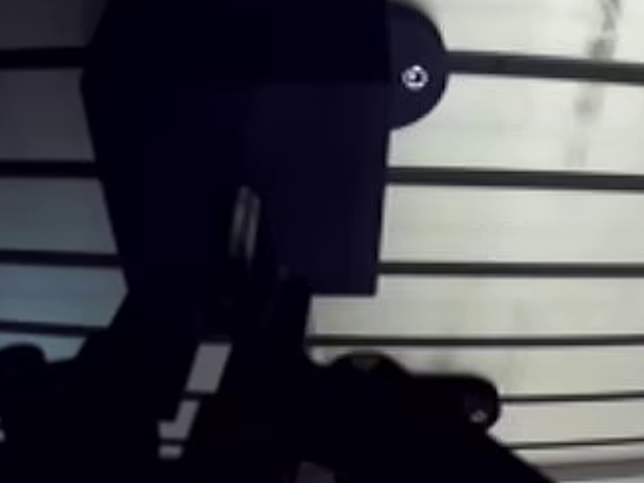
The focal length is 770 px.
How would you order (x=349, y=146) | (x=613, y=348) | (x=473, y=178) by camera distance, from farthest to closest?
1. (x=613, y=348)
2. (x=473, y=178)
3. (x=349, y=146)

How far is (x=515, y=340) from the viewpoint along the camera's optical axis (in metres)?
0.356

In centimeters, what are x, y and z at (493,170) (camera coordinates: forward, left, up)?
(28.6, -6.5, 2.7)

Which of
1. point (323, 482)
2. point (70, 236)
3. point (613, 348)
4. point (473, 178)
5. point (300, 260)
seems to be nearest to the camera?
point (300, 260)

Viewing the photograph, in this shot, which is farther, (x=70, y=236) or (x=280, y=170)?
(x=70, y=236)

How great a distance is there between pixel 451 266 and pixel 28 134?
18.0 cm

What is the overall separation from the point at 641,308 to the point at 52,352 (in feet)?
0.932

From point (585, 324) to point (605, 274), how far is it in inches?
1.28

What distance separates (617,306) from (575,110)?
11.8 cm

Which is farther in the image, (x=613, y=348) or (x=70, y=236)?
(x=613, y=348)

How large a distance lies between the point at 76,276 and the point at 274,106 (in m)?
0.180

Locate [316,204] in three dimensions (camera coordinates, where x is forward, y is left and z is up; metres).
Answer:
(0.197, 0.002, 0.010)

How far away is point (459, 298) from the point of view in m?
0.330

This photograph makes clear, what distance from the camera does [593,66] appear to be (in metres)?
0.249

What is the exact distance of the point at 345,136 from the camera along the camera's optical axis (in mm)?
184

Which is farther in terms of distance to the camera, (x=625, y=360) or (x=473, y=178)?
(x=625, y=360)

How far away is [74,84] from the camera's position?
10.07 inches

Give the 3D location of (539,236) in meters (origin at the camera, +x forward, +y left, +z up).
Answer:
(0.302, -0.088, 0.002)

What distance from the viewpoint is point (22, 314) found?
344 mm

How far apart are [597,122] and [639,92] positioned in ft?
0.063

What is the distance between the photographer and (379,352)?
36.0cm

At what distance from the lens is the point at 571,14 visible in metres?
0.231

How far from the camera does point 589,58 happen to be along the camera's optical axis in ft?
0.793
